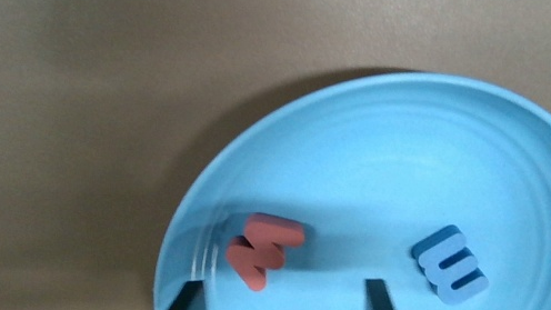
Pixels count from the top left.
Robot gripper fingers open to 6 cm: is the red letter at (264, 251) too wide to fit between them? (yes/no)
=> no
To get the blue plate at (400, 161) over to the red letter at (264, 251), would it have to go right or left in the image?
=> left
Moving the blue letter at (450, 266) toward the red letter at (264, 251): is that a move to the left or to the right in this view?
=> left
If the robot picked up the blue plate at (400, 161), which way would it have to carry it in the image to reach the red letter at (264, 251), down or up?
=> down
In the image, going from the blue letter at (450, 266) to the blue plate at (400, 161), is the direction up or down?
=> up
